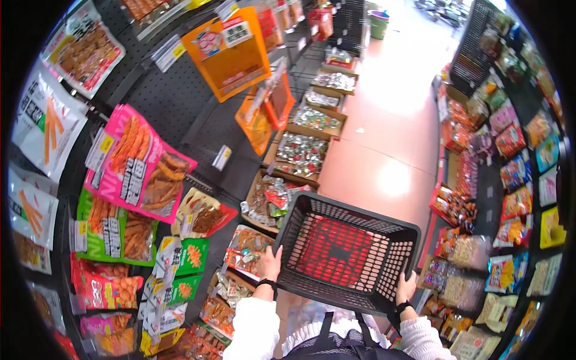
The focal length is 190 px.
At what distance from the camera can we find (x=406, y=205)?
119.6 cm

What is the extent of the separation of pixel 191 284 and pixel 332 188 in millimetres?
1245

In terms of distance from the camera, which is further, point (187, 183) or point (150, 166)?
point (187, 183)

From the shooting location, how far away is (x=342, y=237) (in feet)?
2.58

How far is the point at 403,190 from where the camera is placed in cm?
125.9

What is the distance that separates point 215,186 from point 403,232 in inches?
35.08

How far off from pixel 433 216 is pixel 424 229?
13.0 cm

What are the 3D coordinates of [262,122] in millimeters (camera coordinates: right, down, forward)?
(-106, -237, 685)

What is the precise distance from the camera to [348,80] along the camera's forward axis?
1.37 meters

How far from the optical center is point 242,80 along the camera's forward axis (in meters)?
0.50

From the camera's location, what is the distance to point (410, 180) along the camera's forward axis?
4.169 ft

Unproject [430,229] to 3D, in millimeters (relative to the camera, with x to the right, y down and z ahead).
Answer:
(977, 318, 975)

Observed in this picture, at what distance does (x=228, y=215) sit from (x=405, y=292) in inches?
26.97

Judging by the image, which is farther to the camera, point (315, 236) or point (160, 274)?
point (315, 236)

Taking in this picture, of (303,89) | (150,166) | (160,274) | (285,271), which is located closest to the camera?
(150,166)

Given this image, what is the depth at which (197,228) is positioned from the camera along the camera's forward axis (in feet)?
1.85

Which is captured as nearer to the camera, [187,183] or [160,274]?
[160,274]

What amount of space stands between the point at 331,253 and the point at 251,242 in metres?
0.52

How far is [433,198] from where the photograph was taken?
963 millimetres

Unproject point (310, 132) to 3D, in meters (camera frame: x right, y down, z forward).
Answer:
(0.144, -0.353, 1.245)

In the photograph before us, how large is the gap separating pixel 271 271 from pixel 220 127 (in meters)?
0.56

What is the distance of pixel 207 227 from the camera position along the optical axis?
59.5 centimetres

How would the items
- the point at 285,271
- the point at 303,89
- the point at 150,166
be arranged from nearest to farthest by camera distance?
the point at 150,166 < the point at 285,271 < the point at 303,89
